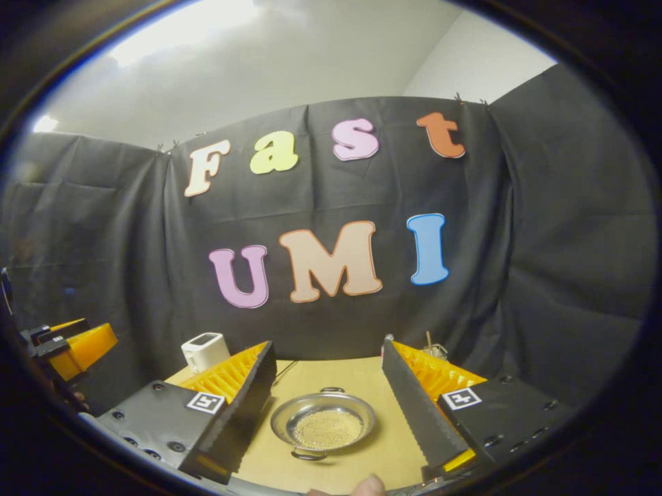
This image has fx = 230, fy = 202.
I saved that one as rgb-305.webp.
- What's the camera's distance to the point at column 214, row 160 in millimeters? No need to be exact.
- Roughly 906 mm
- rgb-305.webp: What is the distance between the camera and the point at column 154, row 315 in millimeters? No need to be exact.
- Roughly 737 mm
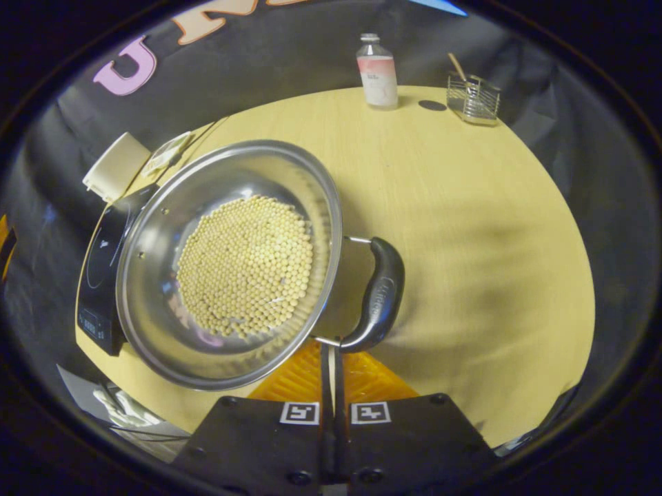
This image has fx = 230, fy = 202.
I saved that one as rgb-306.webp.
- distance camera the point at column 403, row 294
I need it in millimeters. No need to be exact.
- Roughly 186 mm
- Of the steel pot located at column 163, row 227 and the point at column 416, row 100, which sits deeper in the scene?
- The point at column 416, row 100
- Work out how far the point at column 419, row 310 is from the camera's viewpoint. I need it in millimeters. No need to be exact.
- Roughly 177 mm
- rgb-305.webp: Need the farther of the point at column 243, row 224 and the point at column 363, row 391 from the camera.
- The point at column 243, row 224
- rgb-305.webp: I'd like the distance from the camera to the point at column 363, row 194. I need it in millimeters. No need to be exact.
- Roughly 923 mm
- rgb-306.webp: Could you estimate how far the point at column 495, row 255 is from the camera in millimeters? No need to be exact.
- Roughly 181 mm
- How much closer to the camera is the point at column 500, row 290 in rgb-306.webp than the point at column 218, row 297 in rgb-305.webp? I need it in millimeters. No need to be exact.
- 687 mm
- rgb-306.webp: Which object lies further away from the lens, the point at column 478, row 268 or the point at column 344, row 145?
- The point at column 344, row 145
